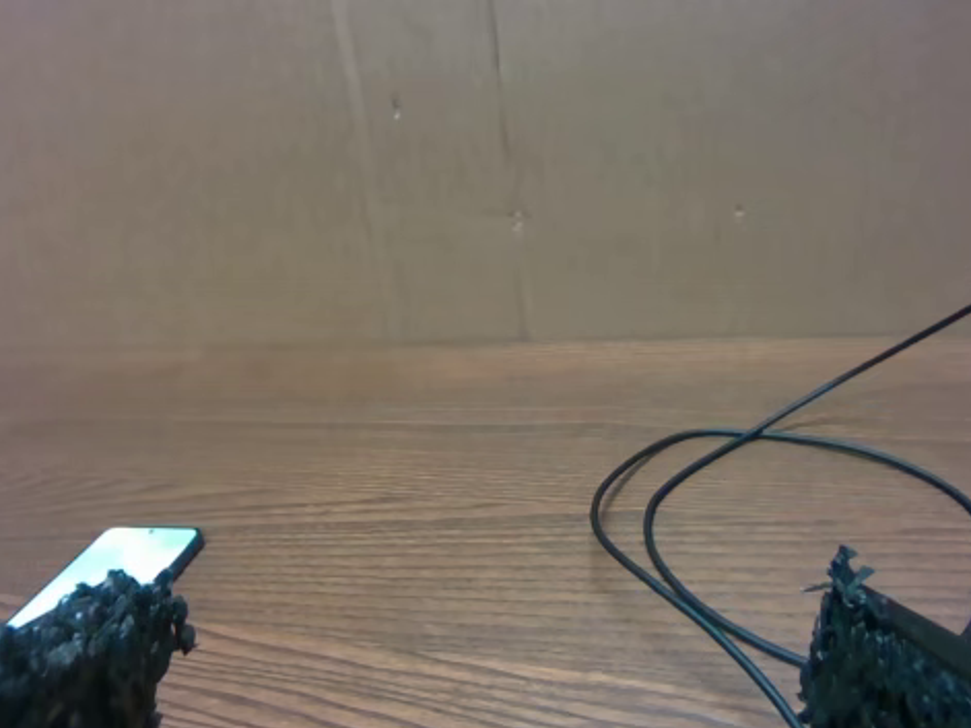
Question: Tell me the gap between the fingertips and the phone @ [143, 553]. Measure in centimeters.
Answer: It measures 39.7cm.

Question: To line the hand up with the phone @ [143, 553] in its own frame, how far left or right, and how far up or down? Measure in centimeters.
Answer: Move the gripper 22.3cm to the left and 20.6cm down.

